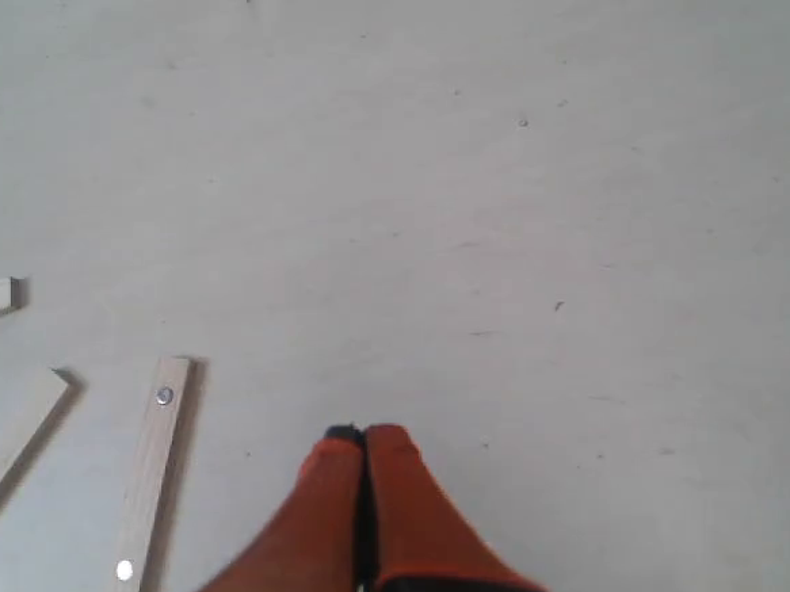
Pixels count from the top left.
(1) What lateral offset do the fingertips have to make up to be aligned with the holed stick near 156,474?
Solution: Left by 9.5 cm
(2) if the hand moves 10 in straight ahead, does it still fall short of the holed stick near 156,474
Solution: No
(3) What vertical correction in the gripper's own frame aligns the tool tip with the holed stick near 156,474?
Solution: Down by 11.3 cm
